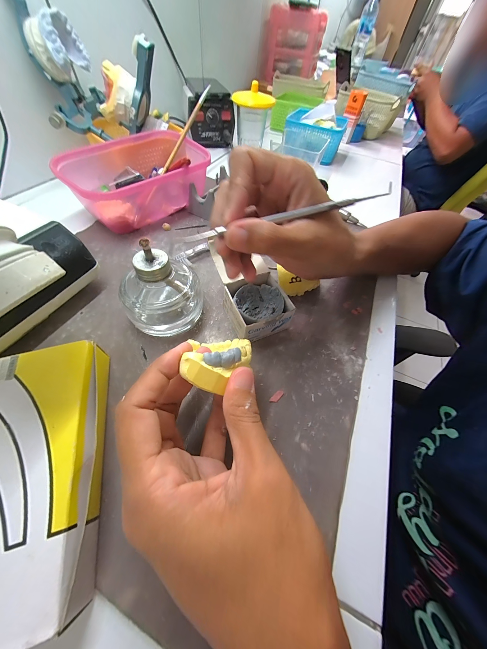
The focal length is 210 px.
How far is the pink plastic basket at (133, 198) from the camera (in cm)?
31.4
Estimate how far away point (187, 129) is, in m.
0.325
